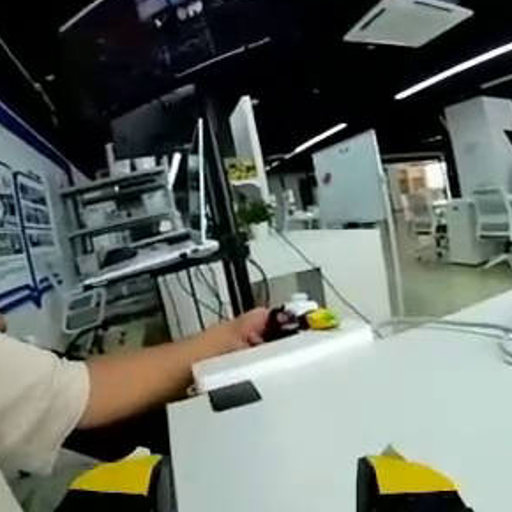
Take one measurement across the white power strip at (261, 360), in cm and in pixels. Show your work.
True size ≈ 22.7 cm
Opposite edges: (194, 380), (371, 329)
Apparent size = √((371 - 194)² + (380 - 329)²) = 184 px
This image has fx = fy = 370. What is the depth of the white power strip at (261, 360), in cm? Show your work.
Depth = focal length × true size / apparent size = 370 × 22.7 / 184 = 45.6 cm
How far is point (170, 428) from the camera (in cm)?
33.2
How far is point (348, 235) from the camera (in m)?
1.954
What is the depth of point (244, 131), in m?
3.386
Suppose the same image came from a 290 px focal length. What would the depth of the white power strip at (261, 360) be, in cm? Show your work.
Depth = focal length × true size / apparent size = 290 × 22.7 / 184 = 35.8 cm
